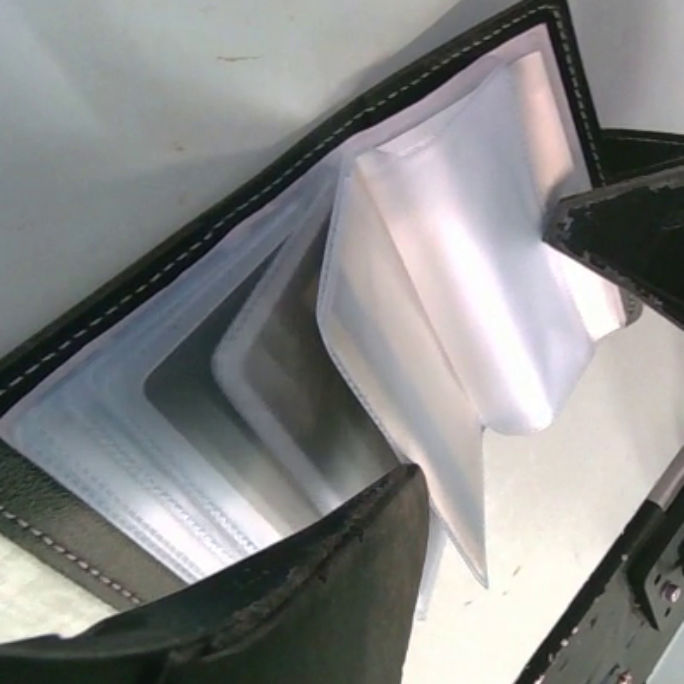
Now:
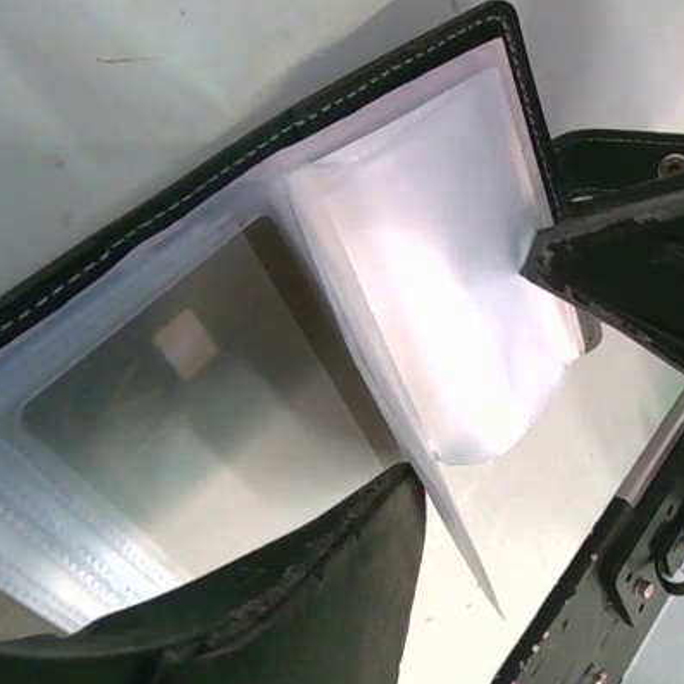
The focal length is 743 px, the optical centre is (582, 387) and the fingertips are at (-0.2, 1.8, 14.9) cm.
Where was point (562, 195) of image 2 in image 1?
[608, 177]
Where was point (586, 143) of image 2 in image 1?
[636, 141]
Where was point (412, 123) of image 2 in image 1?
[468, 106]
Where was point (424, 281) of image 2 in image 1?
[465, 259]
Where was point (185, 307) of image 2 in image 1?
[277, 283]
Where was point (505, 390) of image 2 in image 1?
[539, 368]
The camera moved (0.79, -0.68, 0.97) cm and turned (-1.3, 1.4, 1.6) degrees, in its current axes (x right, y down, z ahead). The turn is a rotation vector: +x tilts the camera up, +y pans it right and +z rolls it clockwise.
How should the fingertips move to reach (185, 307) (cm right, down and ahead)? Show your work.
In image 1: (277, 283)
Lens distortion: small
With the camera's turn undone = (277, 283) rotated by (1.3, -1.4, -1.6) degrees = (251, 274)
Parallax in x = 251 − 185 = 66 px
Pixels from centre = 251 − 582 = -331 px
Depth = (focal length × move right − pixels from centre × move ahead) / parallax = (743 × 0.79 − (-331) × 0.97) / 66 = (586.97 − (-321.07)) / 66 = 908.04 / 66 = 13.8 cm
Right of the camera = (x − centre x) × depth / focal length = (185 − 582) × 13.8 / 743 = -7.4 cm
Down from the camera = (y − centre y) × depth / focal length = (307 − 387) × 13.8 / 743 = -1.5 cm
Offset = (right, down, depth) − fingertips = (-7.4, -1.5, 13.8) − (-0.2, 1.8, 14.9) = (-7.2, -3.3, -1.1) cm
Between the fingers? no
